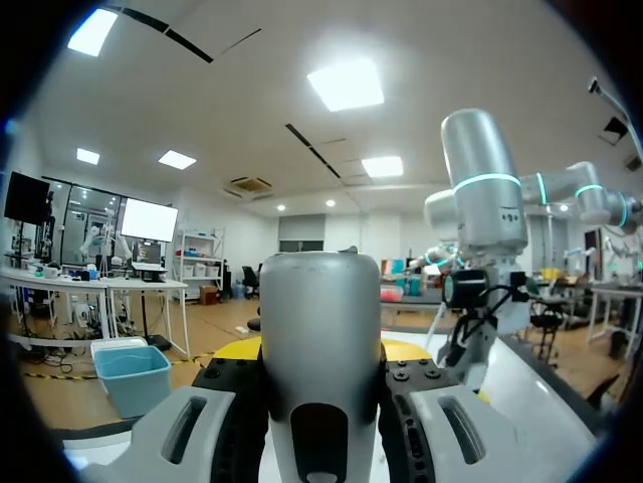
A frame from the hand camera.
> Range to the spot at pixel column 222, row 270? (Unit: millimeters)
4673 millimeters.
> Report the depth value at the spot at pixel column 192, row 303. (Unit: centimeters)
369 centimeters.
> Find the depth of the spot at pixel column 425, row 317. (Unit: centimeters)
351 centimeters.
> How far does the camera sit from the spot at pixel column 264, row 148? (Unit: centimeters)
278 centimeters.
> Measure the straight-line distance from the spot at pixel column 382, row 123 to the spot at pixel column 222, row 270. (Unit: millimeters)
4511 millimeters.
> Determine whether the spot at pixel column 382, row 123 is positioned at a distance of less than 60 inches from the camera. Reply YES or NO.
NO.
